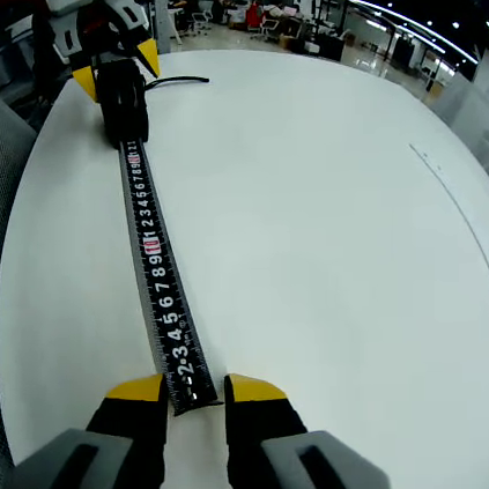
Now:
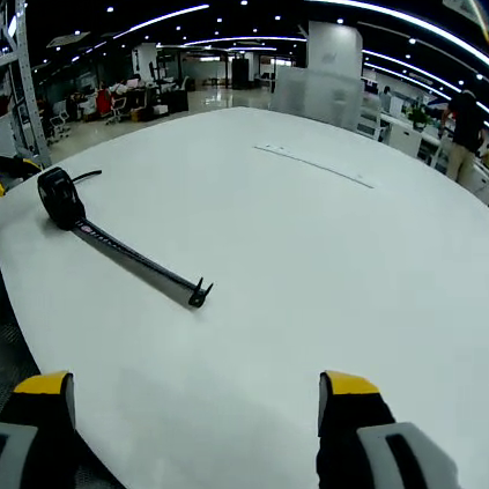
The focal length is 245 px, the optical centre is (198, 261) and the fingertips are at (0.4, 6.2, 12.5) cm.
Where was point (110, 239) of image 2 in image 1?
[147, 184]
